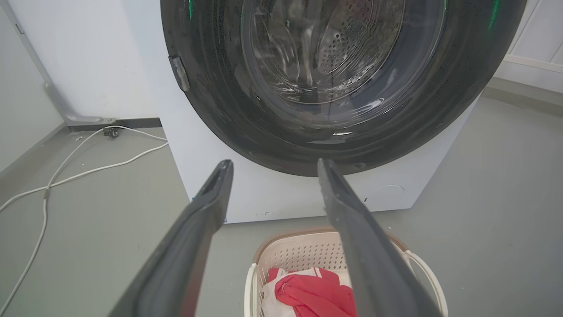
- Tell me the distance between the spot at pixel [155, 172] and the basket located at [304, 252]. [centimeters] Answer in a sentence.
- That's roughly 65.1 centimetres.
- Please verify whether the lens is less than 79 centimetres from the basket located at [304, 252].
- Yes
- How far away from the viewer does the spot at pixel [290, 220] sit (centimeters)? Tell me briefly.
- Estimated at 63.9 centimetres.
